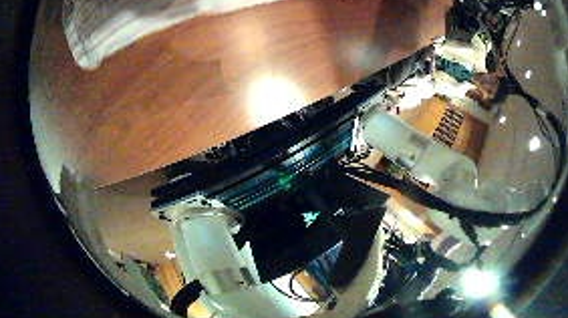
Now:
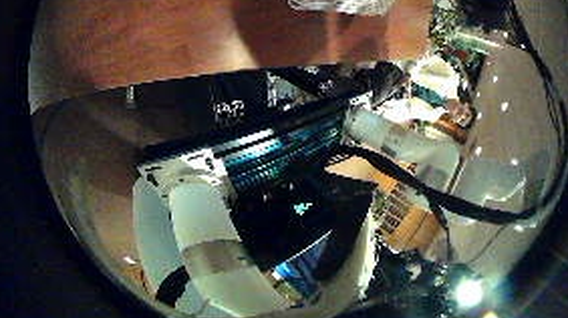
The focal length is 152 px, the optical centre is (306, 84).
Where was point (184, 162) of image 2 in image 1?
[185, 205]
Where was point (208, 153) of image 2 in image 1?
[202, 198]
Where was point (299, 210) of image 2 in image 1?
[307, 220]
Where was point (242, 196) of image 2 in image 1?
[251, 212]
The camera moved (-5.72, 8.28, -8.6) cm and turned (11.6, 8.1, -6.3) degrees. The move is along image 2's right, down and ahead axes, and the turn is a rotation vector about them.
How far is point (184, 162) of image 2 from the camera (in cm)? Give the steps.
Match in image 1: (185, 205)
Lens distortion: too large to triangulate
Estimated depth: about 17.2 cm
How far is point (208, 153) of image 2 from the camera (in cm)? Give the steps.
Match in image 1: (202, 198)
Lens distortion: too large to triangulate
Estimated depth: about 19.6 cm
